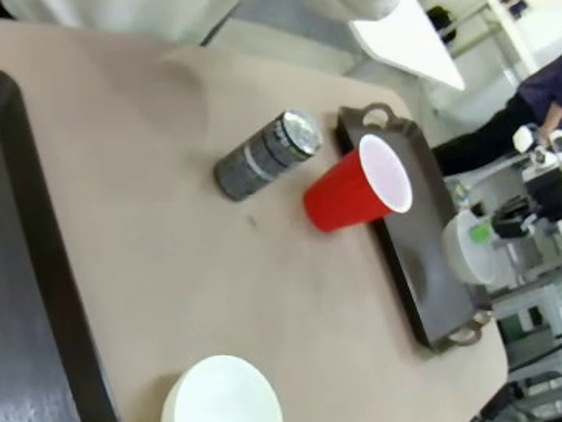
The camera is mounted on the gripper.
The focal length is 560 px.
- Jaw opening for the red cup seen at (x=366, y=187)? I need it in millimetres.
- I'd say 80 mm.
